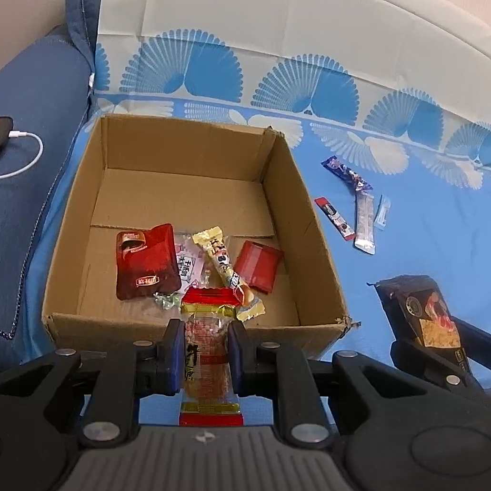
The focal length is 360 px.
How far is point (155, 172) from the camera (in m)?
0.57
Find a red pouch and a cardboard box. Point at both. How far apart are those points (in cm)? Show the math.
Red pouch: pixel (147, 268), depth ≈ 42.4 cm
Cardboard box: pixel (317, 253), depth ≈ 38.8 cm
Gap across the image ≈ 19.8 cm
Depth gap = 42.4 − 38.8 = 3.6 cm
Straight-line distance = √(gap across the image² + depth gap²) = √(19.8² + 3.6²) = 20.1 cm
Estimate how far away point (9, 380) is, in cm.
7.4
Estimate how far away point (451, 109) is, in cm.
77.1
